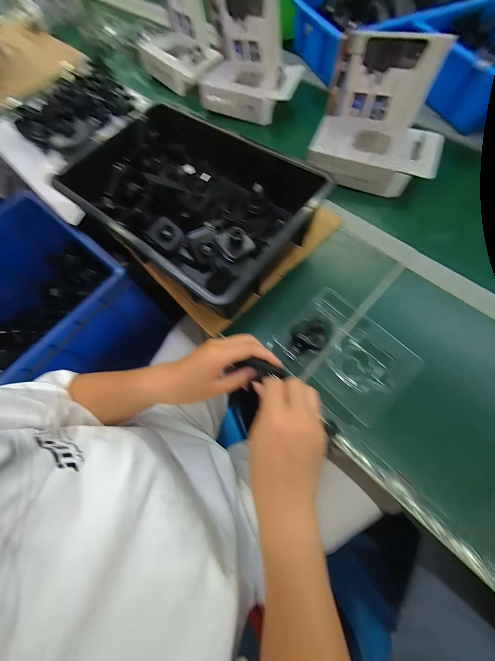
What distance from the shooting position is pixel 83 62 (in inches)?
29.92

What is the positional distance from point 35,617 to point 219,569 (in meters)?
0.141

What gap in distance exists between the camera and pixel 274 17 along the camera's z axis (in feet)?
1.490

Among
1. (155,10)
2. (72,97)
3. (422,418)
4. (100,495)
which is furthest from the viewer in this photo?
(155,10)

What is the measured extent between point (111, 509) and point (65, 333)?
1.247ft

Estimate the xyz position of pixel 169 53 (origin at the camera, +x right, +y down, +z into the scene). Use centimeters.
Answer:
(-21.9, -78.0, 62.8)

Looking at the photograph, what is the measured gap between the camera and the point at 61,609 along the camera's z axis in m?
0.138

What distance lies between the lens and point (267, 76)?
0.525 meters

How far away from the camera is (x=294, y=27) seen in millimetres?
617

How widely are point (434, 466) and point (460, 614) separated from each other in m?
0.267

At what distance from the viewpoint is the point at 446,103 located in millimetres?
450

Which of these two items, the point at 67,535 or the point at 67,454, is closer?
the point at 67,535

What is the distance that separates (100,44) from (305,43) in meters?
0.720

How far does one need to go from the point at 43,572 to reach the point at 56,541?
0.017 meters

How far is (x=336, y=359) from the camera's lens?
32.0 cm

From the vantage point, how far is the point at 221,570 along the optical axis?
0.699ft

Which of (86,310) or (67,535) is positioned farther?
(86,310)

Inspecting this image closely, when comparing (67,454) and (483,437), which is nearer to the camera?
(67,454)

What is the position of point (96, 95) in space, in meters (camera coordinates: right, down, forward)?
(-0.392, -0.606, 0.576)

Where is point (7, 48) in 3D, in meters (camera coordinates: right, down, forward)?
(-0.943, -1.106, 0.875)

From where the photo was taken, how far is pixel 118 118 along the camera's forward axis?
0.565 metres

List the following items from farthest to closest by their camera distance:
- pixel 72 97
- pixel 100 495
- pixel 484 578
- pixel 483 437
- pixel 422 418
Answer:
pixel 72 97
pixel 422 418
pixel 483 437
pixel 484 578
pixel 100 495

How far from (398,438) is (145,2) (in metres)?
1.620
